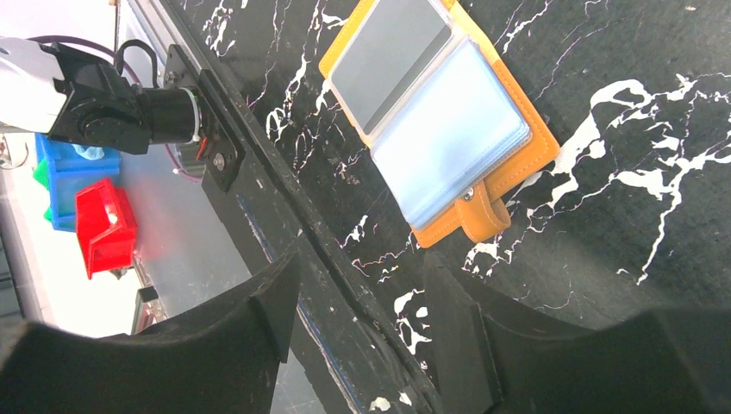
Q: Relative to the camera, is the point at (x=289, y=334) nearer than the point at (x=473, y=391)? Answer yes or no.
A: no
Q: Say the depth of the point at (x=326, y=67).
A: 0.274 m
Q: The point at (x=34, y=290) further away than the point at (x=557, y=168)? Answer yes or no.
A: yes
